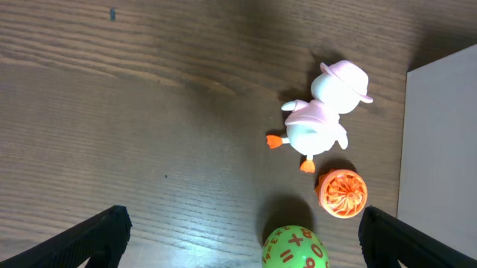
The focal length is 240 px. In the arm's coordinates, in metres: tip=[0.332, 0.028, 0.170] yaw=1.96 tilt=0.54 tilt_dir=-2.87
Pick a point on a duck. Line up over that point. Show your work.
Duck: pixel (315, 129)
Going straight down, the gripper lands at: (227, 176)
Offset right in the picture ≈ 0.083 m
Offset up in the picture ≈ 0.050 m
Picture right, in the arm's axes = (cos(yaw), sin(yaw)) = (cos(1.96), sin(1.96)) = (-0.379, 0.925)
Picture up, in the arm's axes = (-sin(yaw), cos(yaw)) = (-0.925, -0.379)
Move = offset right * picture right + offset up * picture up = 0.083 * (-0.379, 0.925) + 0.050 * (-0.925, -0.379) = (-0.078, 0.058) m
Goal = tip + move = (0.332, 0.028) + (-0.078, 0.058) = (0.254, 0.086) m
Length of the move = sqrt((-0.078)^2 + 0.058^2) = 0.097 m
Lined up to begin with (within 0.02 m)? 0.097 >= 0.02, so no
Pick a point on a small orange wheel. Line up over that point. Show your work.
Small orange wheel: pixel (341, 190)
Going straight down, the gripper lands at: (227, 176)
Offset right in the picture ≈ 0.122 m
Offset up in the picture ≈ -0.011 m
Picture right, in the arm's axes = (cos(yaw), sin(yaw)) = (cos(1.96), sin(1.96)) = (-0.379, 0.925)
Picture up, in the arm's axes = (-sin(yaw), cos(yaw)) = (-0.925, -0.379)
Move = offset right * picture right + offset up * picture up = 0.122 * (-0.379, 0.925) + (-0.011) * (-0.925, -0.379) = (-0.036, 0.117) m
Goal = tip + move = (0.332, 0.028) + (-0.036, 0.117) = (0.296, 0.145) m
Length of the move = sqrt((-0.036)^2 + 0.117^2) = 0.122 m
Lined up to begin with (within 0.02 m)? 0.122 >= 0.02, so no
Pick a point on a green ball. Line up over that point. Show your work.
Green ball: pixel (294, 248)
Going straight down, the gripper lands at: (227, 176)
Offset right in the picture ≈ 0.061 m
Offset up in the picture ≈ -0.060 m
Picture right, in the arm's axes = (cos(yaw), sin(yaw)) = (cos(1.96), sin(1.96)) = (-0.379, 0.925)
Picture up, in the arm's axes = (-sin(yaw), cos(yaw)) = (-0.925, -0.379)
Move = offset right * picture right + offset up * picture up = 0.061 * (-0.379, 0.925) + (-0.060) * (-0.925, -0.379) = (0.032, 0.079) m
Goal = tip + move = (0.332, 0.028) + (0.032, 0.079) = (0.364, 0.107) m
Length of the move = sqrt(0.032^2 + 0.079^2) = 0.085 m
Lined up to begin with (within 0.02 m)? 0.085 >= 0.02, so no
